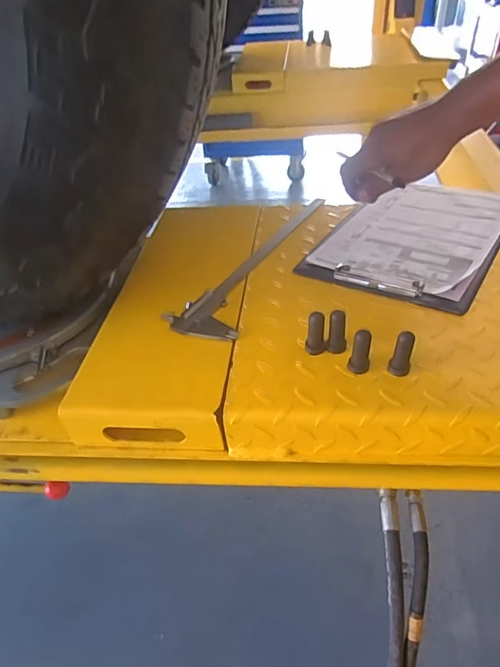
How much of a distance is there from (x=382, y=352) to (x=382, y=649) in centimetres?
98.1

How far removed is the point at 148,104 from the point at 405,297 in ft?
1.15

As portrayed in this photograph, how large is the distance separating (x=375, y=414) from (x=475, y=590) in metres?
1.01

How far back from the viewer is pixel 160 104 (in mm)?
420

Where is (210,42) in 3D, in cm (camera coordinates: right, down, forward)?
(-3.2, -24.1, 44.1)

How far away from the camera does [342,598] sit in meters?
1.16

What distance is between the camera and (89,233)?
49.7 cm

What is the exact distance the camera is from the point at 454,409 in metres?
0.42

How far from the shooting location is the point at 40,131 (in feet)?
1.39

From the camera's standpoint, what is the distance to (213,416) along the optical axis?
0.47m

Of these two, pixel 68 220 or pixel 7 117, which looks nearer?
pixel 7 117

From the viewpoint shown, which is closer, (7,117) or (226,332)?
(7,117)

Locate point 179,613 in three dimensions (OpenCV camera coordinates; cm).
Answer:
(-19.4, 78.2, 116.5)

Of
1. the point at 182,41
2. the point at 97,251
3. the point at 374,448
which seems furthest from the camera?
the point at 97,251

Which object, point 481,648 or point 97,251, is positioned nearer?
point 97,251

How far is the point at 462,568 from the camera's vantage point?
1.14m

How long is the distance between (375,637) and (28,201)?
122.6cm

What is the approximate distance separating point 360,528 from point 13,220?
3.952ft

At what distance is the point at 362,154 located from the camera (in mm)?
584

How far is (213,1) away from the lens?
1.372ft

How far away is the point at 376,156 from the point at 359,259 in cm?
13.4

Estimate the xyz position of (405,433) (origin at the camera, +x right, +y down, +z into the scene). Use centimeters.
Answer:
(15.3, 10.2, 43.4)

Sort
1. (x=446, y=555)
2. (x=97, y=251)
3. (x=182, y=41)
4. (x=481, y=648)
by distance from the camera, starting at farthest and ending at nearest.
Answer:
1. (x=446, y=555)
2. (x=481, y=648)
3. (x=97, y=251)
4. (x=182, y=41)
